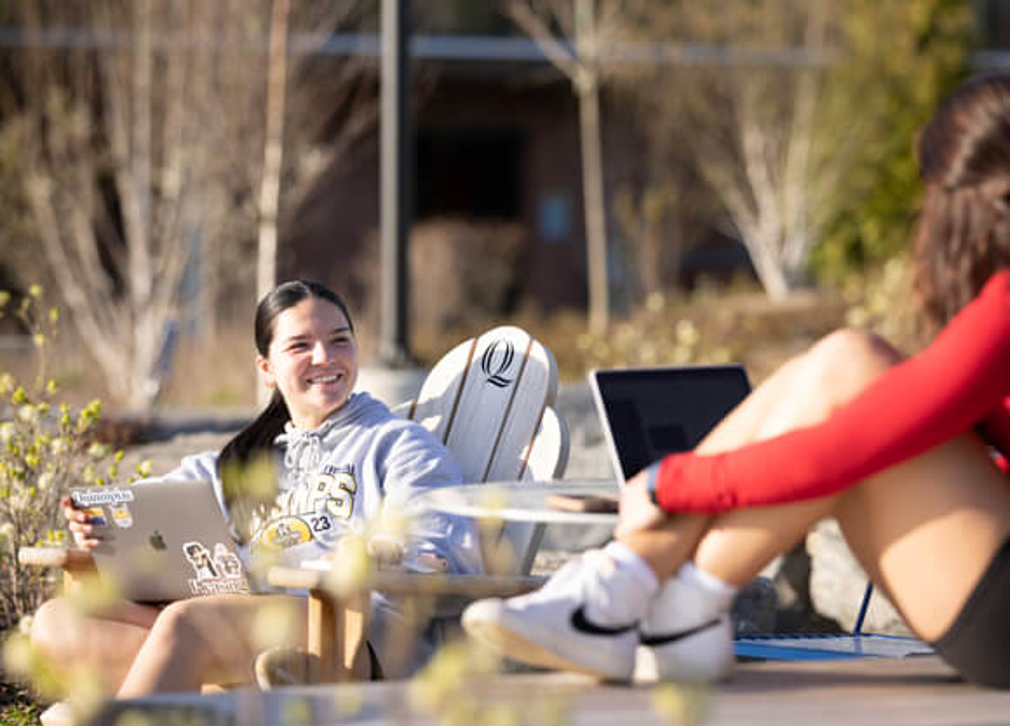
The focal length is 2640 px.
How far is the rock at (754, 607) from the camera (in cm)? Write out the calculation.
Endpoints: (755, 578), (755, 636)
Actual size ≈ 19.8 cm
Size in the image = 636 − 578 = 58 px
Depth = focal length × actual size ÷ size in the image = 2640 × 19.8 ÷ 58 = 901.2 cm
